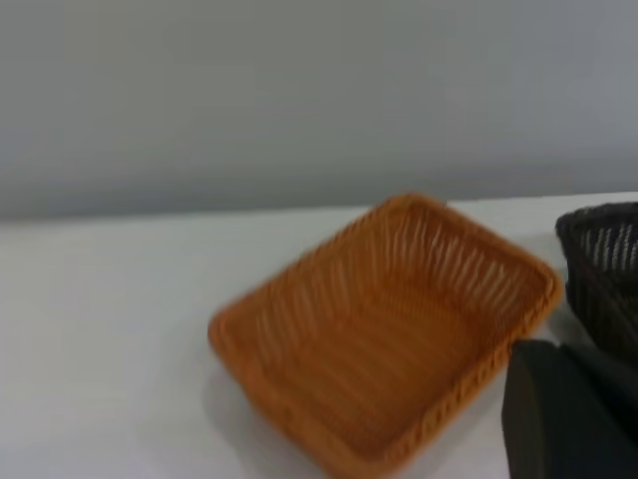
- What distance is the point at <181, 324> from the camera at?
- 61.5 cm
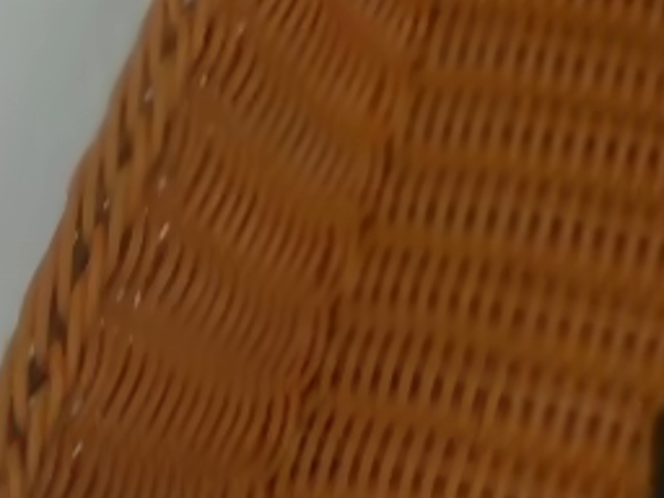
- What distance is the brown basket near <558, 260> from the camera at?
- 38.9 cm
